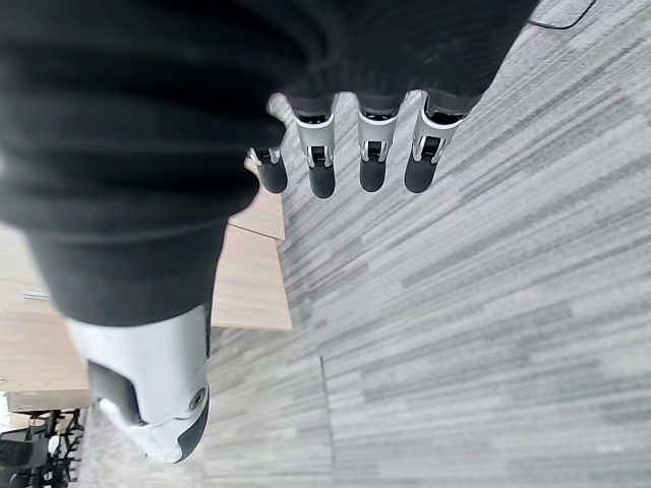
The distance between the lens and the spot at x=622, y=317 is 488 millimetres.
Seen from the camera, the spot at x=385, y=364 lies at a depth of 806 millimetres.
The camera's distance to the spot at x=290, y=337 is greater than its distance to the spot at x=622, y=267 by 655 millimetres.
